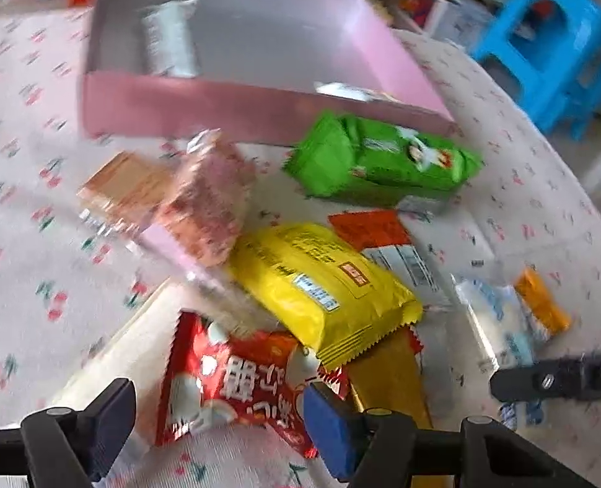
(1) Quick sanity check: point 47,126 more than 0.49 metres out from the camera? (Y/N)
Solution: N.
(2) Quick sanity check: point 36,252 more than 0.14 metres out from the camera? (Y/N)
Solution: Y.
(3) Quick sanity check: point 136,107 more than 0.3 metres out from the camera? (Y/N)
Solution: N.
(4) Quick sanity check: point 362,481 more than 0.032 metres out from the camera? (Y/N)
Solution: Y.
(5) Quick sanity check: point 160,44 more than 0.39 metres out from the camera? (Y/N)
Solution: N.
